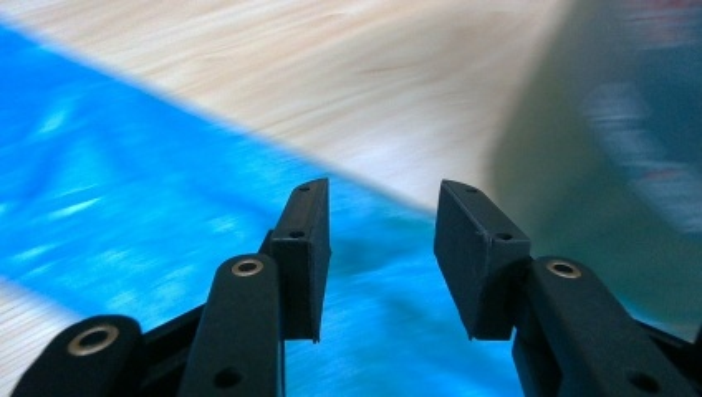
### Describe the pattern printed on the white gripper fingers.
The gripper fingers are plain black rather than white, and they have no printed pattern.

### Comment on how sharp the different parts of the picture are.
The gripper fingers are fairly sharp, while everything behind them is blurred.

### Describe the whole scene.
Two black gripper fingers are held open above a pale wood-grain surface. A shiny blue plastic sheet or bag stretches diagonally across the surface beneath them. On the right is a blurry, greenish, see-through object with darker blue and pale markings.

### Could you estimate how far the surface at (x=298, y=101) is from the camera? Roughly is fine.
9 in

